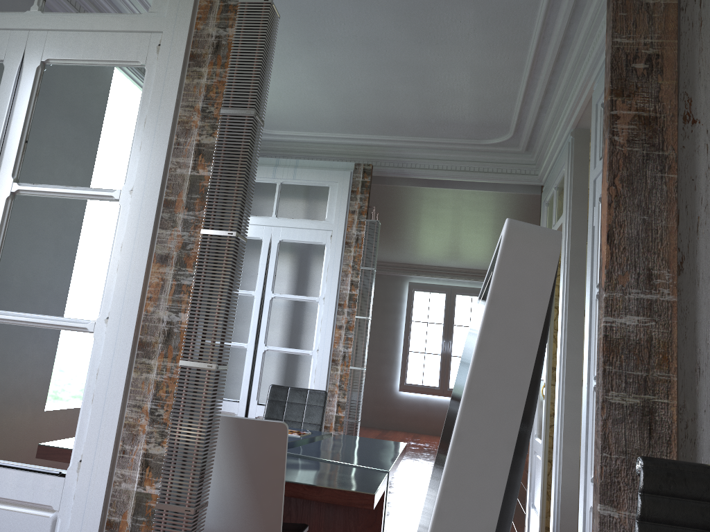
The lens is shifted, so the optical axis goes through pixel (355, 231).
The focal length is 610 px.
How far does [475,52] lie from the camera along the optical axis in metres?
3.64

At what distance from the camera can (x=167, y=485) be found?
1733 millimetres

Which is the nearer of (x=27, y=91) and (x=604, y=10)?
(x=27, y=91)

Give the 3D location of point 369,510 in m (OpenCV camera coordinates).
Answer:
(0.06, 1.25, 2.75)

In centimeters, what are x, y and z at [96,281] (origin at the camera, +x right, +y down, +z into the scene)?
(-83, 16, 197)

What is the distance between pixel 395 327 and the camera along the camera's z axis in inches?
448

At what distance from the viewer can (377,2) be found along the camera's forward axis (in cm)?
324

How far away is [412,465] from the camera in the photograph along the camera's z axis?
733 centimetres

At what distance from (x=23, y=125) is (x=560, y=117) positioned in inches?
128

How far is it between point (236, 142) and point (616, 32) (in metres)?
1.17

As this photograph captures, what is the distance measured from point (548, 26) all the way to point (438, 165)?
217 centimetres

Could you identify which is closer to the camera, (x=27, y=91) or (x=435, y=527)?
(x=435, y=527)

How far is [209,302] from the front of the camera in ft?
6.27

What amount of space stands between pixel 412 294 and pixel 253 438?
9.35m

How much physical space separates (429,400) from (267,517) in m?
9.27

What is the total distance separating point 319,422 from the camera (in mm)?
4196

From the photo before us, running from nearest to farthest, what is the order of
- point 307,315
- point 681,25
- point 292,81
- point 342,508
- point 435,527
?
point 435,527, point 681,25, point 342,508, point 292,81, point 307,315

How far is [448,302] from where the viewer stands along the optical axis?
1119 centimetres

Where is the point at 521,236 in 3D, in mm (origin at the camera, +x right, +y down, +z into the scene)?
(66, 2, 243)

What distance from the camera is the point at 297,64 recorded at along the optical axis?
4.04 metres

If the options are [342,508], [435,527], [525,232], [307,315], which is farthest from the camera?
[307,315]

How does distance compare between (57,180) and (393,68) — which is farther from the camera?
(393,68)

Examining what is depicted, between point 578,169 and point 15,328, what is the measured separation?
330cm
